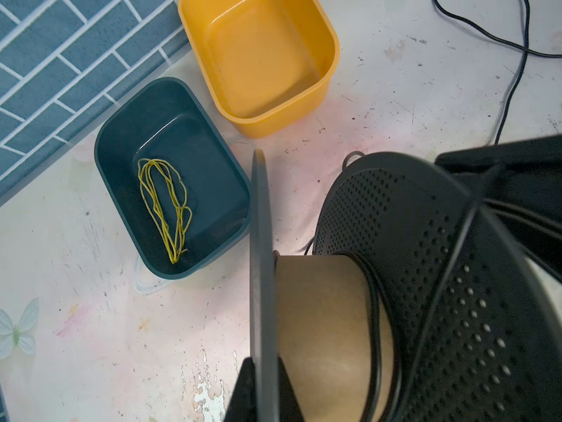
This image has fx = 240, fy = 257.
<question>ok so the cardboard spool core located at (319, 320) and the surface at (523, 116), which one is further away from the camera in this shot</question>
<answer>The surface at (523, 116) is the farther one.</answer>
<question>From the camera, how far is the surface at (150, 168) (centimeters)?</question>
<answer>Looks like 36.7 centimeters.</answer>
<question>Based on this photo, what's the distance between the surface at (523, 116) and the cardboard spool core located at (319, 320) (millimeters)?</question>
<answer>~387 millimeters</answer>
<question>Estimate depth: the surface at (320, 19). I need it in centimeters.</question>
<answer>About 31.6 centimeters from the camera.</answer>
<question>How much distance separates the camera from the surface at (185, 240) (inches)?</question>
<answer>Estimated at 13.5 inches.</answer>
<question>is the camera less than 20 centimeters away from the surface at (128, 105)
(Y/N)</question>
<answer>N.</answer>
